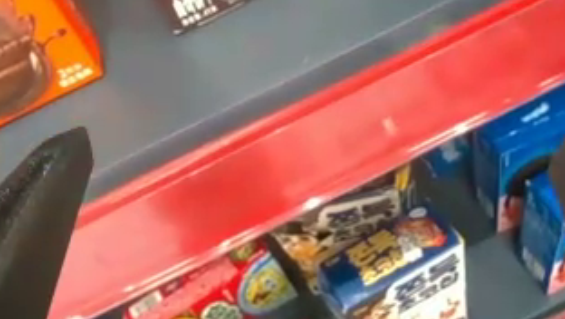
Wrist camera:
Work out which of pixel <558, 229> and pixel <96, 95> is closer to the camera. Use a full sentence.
Between pixel <558, 229> and pixel <96, 95>, the one that comes first in depth is pixel <96, 95>.
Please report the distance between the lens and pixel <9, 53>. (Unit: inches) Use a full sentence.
Seen from the camera, pixel <9, 53> lies at a depth of 8.8 inches.
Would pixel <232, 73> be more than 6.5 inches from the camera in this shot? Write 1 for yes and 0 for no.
1
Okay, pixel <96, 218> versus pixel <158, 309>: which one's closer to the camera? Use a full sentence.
Looking at pixel <96, 218> and pixel <158, 309>, what sits nearer the lens is pixel <96, 218>.
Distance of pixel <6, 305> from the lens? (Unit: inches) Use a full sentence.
From the lens, pixel <6, 305> is about 3.4 inches away.
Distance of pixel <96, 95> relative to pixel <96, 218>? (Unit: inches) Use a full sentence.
In the real scene, pixel <96, 218> and pixel <96, 95> are separated by 2.3 inches, point to point.
